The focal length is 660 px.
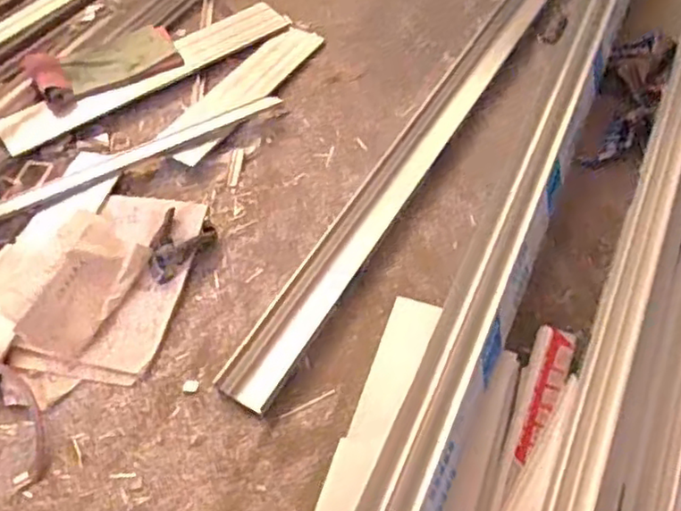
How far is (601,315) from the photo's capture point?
0.78 meters

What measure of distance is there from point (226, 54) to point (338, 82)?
0.22 m

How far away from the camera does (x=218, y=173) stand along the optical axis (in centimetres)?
104.9

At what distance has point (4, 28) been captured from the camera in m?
1.24

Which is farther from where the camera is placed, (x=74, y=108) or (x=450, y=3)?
(x=450, y=3)

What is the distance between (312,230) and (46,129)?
50.4 cm

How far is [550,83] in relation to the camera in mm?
1025

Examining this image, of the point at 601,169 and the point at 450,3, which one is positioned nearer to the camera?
the point at 601,169

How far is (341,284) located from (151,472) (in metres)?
0.34

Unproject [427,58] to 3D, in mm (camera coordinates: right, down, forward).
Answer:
(153, -345, 1163)

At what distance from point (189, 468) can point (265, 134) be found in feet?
1.79

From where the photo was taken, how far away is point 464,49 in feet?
3.75

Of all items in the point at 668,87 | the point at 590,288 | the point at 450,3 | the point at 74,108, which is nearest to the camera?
the point at 590,288

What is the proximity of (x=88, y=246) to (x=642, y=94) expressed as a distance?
2.858ft

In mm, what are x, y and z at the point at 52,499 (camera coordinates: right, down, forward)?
(-334, 283, 769)

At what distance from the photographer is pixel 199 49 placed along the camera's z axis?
1.20 metres

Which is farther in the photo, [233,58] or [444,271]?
[233,58]

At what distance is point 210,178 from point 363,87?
1.000ft

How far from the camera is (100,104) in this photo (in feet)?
3.74

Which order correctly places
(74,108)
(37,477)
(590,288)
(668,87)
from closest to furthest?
(37,477)
(590,288)
(668,87)
(74,108)

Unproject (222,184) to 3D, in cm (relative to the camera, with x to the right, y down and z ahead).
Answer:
(-18.5, -11.1, 103.7)

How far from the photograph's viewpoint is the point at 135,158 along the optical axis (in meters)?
1.06

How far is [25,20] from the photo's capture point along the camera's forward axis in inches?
48.61
